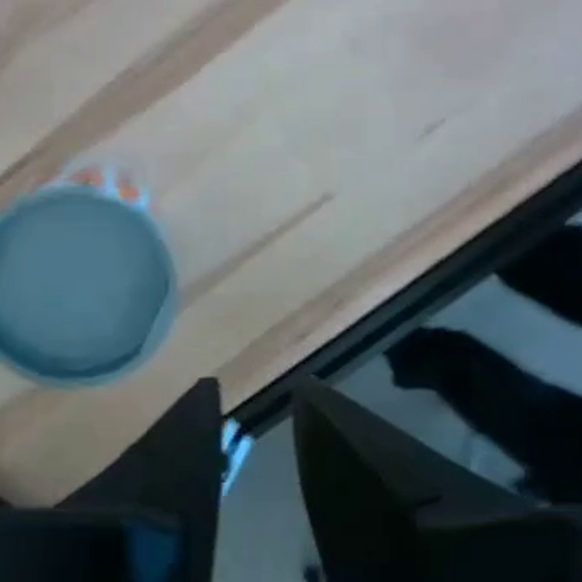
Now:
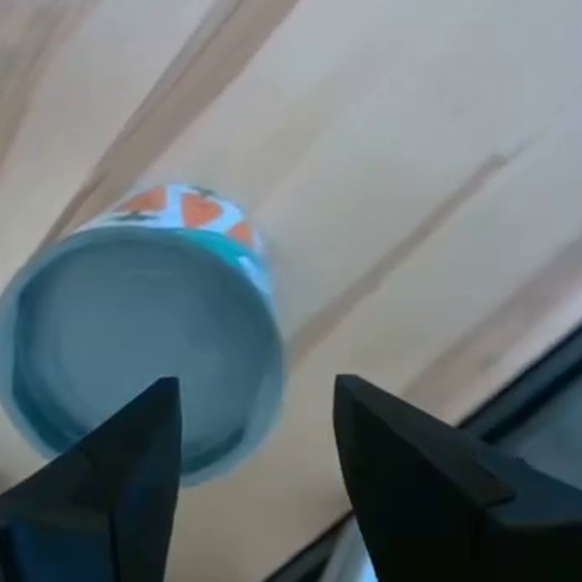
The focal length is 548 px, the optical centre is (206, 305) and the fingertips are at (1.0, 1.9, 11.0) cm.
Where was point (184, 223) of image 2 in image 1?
[122, 198]
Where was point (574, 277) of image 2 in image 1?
[365, 282]
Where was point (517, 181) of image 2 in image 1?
[333, 214]
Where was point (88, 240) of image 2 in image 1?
[56, 198]
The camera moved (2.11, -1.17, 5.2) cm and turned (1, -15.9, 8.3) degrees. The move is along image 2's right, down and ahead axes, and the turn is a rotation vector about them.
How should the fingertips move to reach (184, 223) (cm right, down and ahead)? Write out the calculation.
Same point in image 1: (122, 198)
Lens distortion: small
With the camera's turn undone = (122, 198) rotated by (-1, 15.9, -8.3) degrees = (261, 211)
Disparity in x = 261 - 184 = 77 px
Pixels from centre = 261 - 206 = 55 px
Depth = (focal length · move right - pixels from centre · move ahead) / disparity = (548 · 2.11 - 55 · 5.2) / 77 = (1156.28 - 286) / 77 = 870.28 / 77 = 11.3 cm
Right of the camera = (x - centre x) · depth / focal length = (184 - 206) · 11.3 / 548 = -0.5 cm
Down from the camera = (y - centre y) · depth / focal length = (223 - 305) · 11.3 / 548 = -1.7 cm
Offset = (right, down, depth) - fingertips = (-0.5, -1.7, 11.3) - (1.0, 1.9, 11.0) = (-1.5, -3.6, 0.3) cm
Is that point where the fingertips would close? no
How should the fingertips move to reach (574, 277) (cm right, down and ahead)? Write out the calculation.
Same point in image 1: (365, 282)
Lens distortion: small, but the shift is too small to rely on once the turn is undone
Depth by eye ≈ 16.1 cm
Right of the camera = (x - centre x) · depth / focal length = (574 - 206) · 16.1 / 548 = 10.8 cm
Down from the camera = (y - centre y) · depth / focal length = (277 - 305) · 16.1 / 548 = -0.8 cm
Offset = (right, down, depth) - fingertips = (10.8, -0.8, 16.1) - (1.0, 1.9, 11.0) = (9.8, -2.7, 5.1) cm
Is that point where the fingertips would close? no
